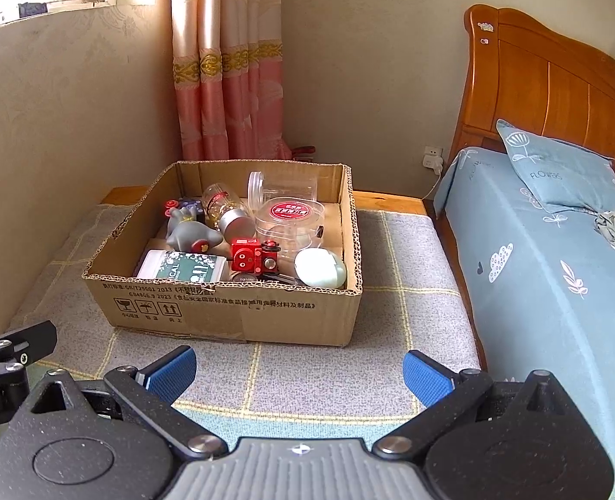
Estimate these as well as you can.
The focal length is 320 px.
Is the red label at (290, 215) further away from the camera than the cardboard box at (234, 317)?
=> Yes
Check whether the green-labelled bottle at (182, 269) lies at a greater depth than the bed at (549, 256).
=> No
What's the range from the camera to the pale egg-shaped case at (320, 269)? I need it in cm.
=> 31.5 cm
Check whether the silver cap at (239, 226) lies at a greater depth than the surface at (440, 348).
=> Yes
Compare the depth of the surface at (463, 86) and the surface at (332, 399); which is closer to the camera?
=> The surface at (332, 399)
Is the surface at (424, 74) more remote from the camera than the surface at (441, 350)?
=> Yes
